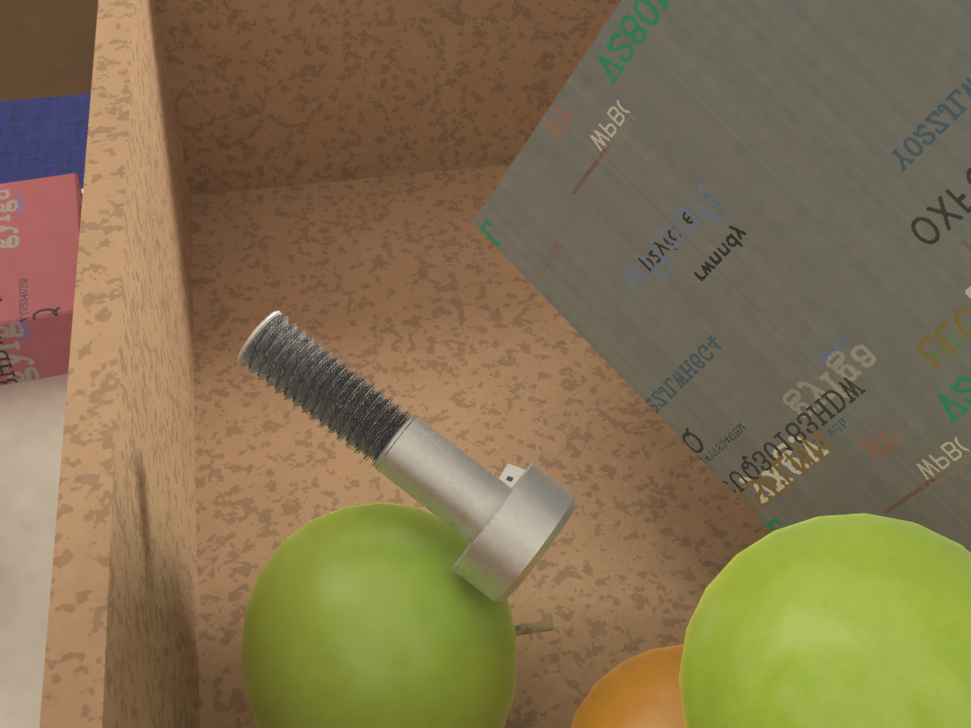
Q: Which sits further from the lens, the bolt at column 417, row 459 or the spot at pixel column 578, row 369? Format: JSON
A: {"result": "spot at pixel column 578, row 369"}
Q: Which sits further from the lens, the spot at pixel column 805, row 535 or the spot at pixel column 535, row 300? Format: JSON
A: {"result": "spot at pixel column 535, row 300"}
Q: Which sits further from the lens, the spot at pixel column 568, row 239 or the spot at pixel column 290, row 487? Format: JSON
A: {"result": "spot at pixel column 290, row 487"}
